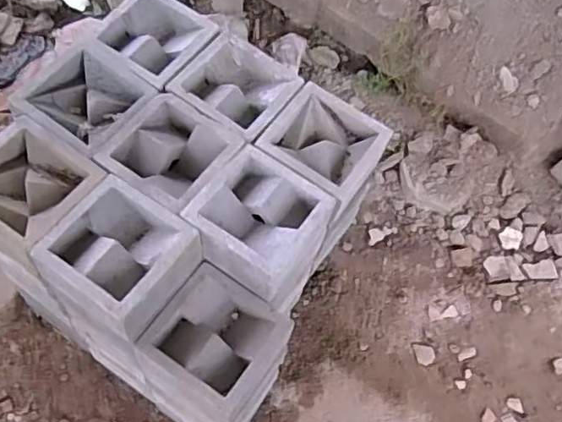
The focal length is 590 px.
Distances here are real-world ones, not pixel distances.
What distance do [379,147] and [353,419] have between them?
2.238ft

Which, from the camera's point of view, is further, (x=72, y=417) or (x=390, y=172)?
(x=390, y=172)

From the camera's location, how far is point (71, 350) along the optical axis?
1.421m

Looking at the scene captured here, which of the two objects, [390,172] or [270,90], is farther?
[390,172]

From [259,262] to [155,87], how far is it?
40.3 cm

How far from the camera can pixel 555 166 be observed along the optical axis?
169.7 centimetres

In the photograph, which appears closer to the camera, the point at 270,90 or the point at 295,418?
the point at 270,90

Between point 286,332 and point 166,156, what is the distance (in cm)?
38.2

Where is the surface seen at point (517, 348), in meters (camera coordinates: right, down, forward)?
(0.610, 0.356, 1.547)

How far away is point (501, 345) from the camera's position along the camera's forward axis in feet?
5.087

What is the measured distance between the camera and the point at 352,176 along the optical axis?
107.5 cm

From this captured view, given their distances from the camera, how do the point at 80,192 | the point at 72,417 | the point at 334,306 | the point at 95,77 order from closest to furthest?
1. the point at 80,192
2. the point at 95,77
3. the point at 72,417
4. the point at 334,306

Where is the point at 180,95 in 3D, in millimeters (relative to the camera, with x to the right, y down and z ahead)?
(-185, -211, 1087)

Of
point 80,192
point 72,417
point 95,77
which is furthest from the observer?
point 72,417

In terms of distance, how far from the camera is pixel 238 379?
0.984 m

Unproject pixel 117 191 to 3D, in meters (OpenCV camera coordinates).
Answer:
(-0.277, -0.033, 0.997)

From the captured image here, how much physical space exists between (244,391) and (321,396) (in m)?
0.508

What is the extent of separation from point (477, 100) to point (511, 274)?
0.479 metres

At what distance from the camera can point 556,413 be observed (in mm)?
1477

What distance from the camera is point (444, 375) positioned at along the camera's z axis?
4.925ft

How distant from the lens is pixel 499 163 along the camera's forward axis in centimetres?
170.5

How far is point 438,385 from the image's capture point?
148.9 centimetres

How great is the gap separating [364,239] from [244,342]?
714 millimetres
